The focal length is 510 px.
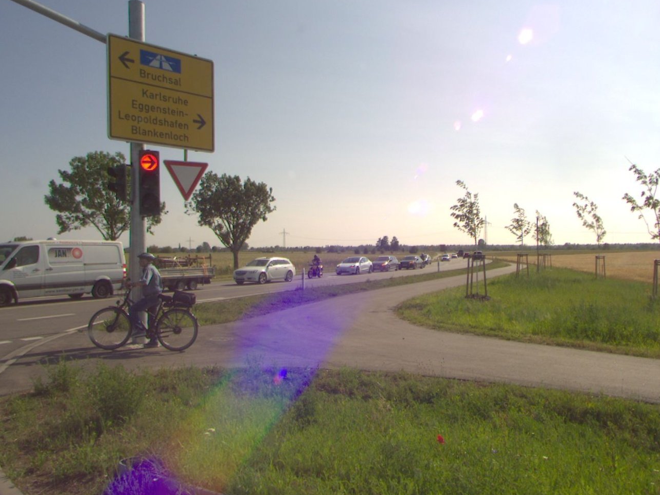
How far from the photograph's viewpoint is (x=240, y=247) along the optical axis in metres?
51.9

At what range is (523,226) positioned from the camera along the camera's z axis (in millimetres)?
32522

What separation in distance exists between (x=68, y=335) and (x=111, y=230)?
31723mm

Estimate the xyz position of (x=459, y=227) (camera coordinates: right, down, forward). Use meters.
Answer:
(5.47, -0.81, 21.14)

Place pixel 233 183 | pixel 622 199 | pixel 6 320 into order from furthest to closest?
1. pixel 233 183
2. pixel 622 199
3. pixel 6 320

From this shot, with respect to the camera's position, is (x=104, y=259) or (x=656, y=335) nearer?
(x=656, y=335)

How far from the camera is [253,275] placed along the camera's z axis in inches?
1143

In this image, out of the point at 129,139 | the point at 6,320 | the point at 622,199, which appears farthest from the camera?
the point at 622,199

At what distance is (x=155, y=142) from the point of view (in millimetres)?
9391

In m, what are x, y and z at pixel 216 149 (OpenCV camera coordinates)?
(-2.28, -1.88, 10.29)

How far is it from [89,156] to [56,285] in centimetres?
2170

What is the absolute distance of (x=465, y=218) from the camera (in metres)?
21.1

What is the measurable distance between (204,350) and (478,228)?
15.0 m

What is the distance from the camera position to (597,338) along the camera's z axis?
10621 mm

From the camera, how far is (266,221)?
49589 millimetres

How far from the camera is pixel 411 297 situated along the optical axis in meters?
21.4

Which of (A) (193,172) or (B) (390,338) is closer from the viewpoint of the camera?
(A) (193,172)

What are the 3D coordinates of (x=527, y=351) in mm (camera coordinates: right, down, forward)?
(3798, 1916, 9539)

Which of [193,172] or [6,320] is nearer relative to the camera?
[193,172]

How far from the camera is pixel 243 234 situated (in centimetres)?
5125

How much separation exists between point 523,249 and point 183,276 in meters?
21.2

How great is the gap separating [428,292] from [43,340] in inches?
715

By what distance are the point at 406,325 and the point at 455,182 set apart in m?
9.97
